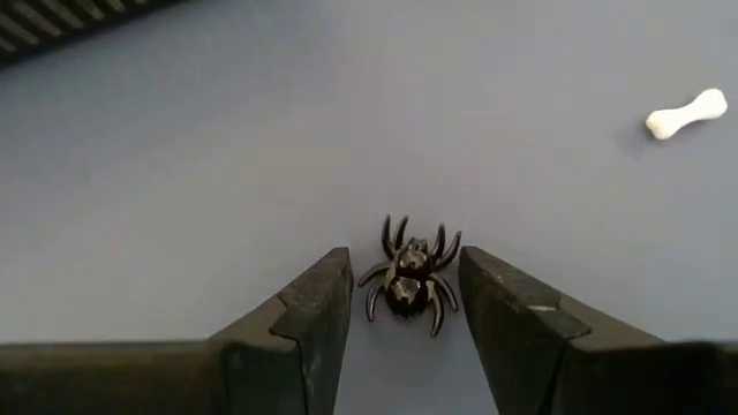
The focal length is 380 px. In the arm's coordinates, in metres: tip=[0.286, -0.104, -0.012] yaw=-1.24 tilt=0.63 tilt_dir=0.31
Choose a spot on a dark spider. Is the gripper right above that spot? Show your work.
Dark spider: at (411, 284)
Spot straight below the gripper: (404, 272)
Gap right in the image ≈ 0.001 m
Gap up in the image ≈ -0.004 m
Image right, in the arm's axes = (cos(yaw), sin(yaw)) = (cos(-1.24), sin(-1.24)) = (0.325, -0.946)
Image up, in the arm's axes = (-sin(yaw), cos(yaw)) = (0.946, 0.325)
Move = gap right × image right + gap up × image up = 0.001 × (0.325, -0.946) + (-0.004) × (0.946, 0.325) = (-0.003, -0.002) m
New position = tip + move = (0.286, -0.104) + (-0.003, -0.002) = (0.283, -0.106) m
Distance to move = √((-0.003)² + (-0.002)²) = 0.004 m
Lined up (within 0.02 m)? 0.004 < 0.02, so yes
